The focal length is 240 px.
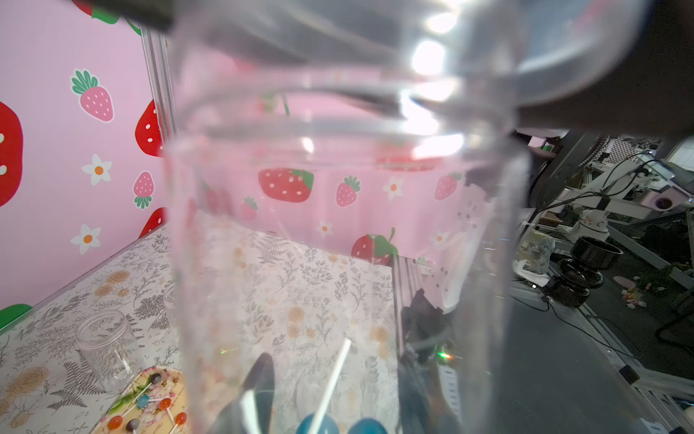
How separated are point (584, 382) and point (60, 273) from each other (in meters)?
1.104

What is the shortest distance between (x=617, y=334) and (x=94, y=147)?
1.329m

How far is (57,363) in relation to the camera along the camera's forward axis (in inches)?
15.54

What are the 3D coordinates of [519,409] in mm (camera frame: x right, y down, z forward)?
(330, 314, 439)

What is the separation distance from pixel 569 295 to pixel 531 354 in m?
0.271

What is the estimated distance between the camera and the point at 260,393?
0.241 ft

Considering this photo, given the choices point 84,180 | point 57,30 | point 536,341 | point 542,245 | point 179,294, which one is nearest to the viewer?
point 179,294

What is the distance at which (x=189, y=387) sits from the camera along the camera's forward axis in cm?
35.1

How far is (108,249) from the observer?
59.2 cm

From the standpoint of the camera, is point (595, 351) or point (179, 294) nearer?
point (179, 294)

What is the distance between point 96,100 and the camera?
1.697ft

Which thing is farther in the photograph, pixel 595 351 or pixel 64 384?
pixel 595 351

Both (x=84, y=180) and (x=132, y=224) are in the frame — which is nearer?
(x=84, y=180)

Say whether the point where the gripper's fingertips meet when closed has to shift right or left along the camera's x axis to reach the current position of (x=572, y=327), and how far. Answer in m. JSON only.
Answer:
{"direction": "right", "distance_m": 0.604}

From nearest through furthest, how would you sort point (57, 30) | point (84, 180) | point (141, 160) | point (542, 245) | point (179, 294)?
point (179, 294), point (57, 30), point (84, 180), point (141, 160), point (542, 245)

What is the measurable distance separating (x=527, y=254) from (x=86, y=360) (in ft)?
3.731

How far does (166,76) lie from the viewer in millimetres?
621

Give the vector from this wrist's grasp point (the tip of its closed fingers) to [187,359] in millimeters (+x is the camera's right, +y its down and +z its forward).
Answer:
(-213, 127, 246)

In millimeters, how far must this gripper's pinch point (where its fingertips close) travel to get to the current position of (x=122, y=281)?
668

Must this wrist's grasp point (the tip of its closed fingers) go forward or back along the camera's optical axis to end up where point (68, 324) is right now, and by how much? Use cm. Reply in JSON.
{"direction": "forward", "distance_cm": 35.4}

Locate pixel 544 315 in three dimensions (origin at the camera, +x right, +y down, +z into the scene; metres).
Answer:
(0.550, 0.224, 0.645)

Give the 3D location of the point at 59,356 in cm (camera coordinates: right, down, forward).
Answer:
(-46.7, 20.5, 40.3)

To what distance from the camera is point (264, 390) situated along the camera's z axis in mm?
77

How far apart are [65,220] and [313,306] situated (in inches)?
21.03

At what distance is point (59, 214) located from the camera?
0.481 m

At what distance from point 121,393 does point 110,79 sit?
595 millimetres

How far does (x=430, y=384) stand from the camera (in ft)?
1.459
